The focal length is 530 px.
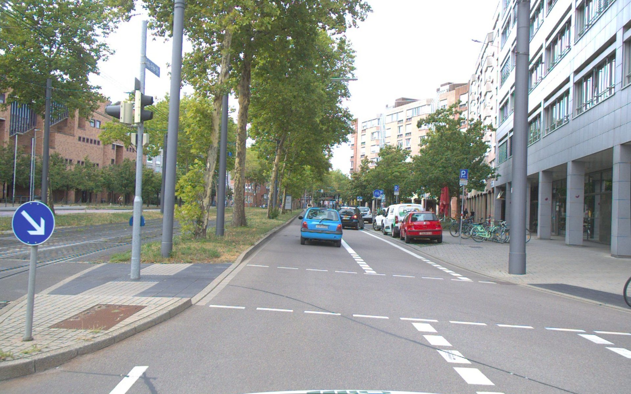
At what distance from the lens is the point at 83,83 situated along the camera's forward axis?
3275cm

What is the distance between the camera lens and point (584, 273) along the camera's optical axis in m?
14.4

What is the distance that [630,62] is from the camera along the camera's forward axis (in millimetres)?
18138

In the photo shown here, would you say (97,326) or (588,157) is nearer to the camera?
(97,326)

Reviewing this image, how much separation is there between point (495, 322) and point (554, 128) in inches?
931

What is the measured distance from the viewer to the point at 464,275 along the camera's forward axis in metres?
14.0

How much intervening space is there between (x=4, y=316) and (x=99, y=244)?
468 inches

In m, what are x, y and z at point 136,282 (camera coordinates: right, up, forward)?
(-3.41, -1.56, 9.83)

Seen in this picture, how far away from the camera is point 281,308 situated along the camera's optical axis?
8060mm

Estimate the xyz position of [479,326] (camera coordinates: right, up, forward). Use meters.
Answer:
(2.28, -1.81, 7.61)

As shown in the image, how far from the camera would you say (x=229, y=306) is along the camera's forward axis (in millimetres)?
7881

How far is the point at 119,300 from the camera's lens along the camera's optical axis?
7750 mm

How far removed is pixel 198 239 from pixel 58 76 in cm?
1811

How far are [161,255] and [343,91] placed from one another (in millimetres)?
34444

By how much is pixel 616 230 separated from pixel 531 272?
5.98 metres

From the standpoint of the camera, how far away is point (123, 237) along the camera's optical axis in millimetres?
22170

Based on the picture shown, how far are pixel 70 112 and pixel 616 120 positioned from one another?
27.7 meters

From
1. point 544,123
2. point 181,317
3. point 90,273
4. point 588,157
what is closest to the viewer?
point 181,317

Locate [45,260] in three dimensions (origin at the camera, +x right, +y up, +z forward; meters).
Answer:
(-6.89, -1.60, 13.29)

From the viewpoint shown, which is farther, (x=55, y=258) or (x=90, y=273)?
(x=55, y=258)

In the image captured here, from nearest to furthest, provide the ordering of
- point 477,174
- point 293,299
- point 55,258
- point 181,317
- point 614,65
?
1. point 181,317
2. point 293,299
3. point 55,258
4. point 614,65
5. point 477,174

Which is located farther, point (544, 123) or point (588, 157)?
point (544, 123)

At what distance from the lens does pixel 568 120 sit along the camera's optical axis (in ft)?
84.5
